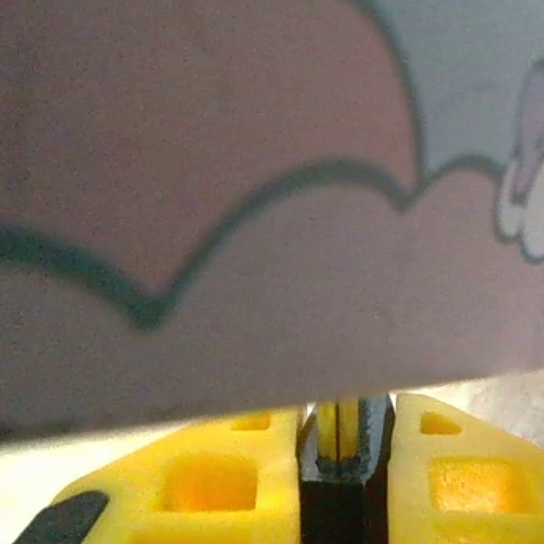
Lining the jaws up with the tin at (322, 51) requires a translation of 0 cm to the left and 6 cm up.
